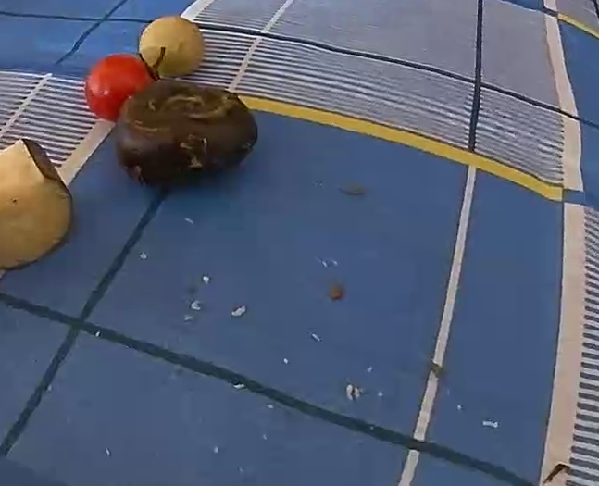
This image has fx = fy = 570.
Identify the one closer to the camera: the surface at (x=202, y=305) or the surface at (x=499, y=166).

the surface at (x=202, y=305)

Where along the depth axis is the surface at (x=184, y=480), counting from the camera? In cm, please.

11.9 centimeters

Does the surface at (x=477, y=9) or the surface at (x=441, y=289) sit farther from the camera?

the surface at (x=477, y=9)

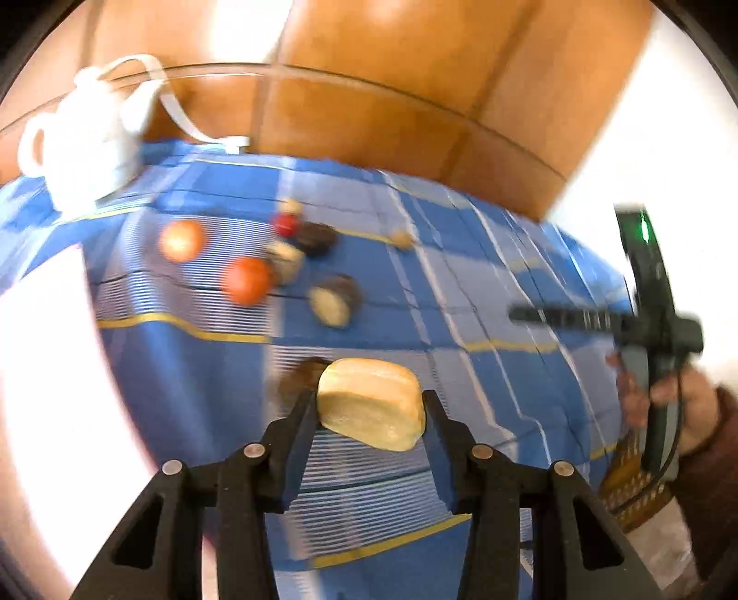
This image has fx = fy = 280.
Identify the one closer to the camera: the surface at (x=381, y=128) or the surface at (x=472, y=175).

the surface at (x=381, y=128)

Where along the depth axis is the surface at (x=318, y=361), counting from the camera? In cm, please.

18.0 centimeters

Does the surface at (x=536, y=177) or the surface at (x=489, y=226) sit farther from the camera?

the surface at (x=536, y=177)

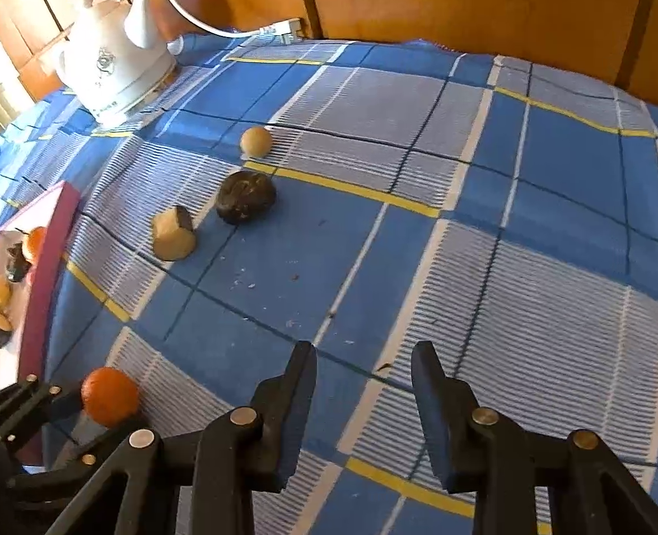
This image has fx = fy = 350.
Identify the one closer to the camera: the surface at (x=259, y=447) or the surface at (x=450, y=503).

the surface at (x=259, y=447)

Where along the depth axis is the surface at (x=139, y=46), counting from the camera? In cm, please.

32.7 centimeters

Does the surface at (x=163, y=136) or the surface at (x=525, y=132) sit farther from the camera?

the surface at (x=163, y=136)

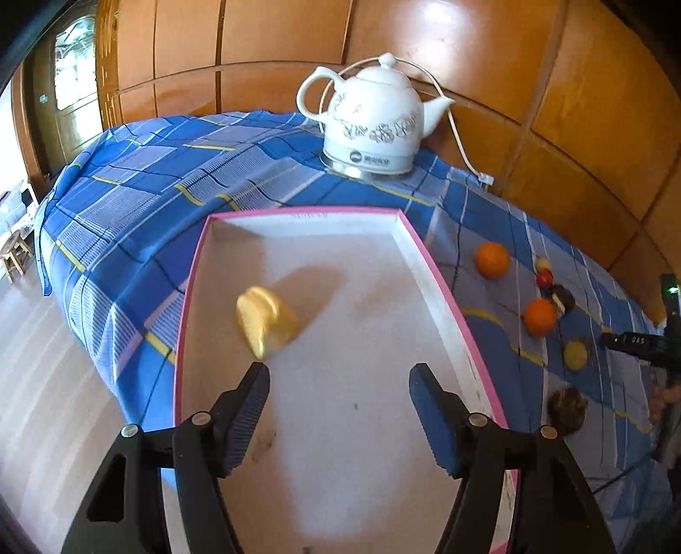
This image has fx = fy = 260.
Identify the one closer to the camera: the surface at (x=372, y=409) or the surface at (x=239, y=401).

the surface at (x=239, y=401)

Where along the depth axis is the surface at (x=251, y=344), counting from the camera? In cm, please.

16.0 centimeters

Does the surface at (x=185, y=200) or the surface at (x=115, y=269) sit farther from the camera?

the surface at (x=185, y=200)

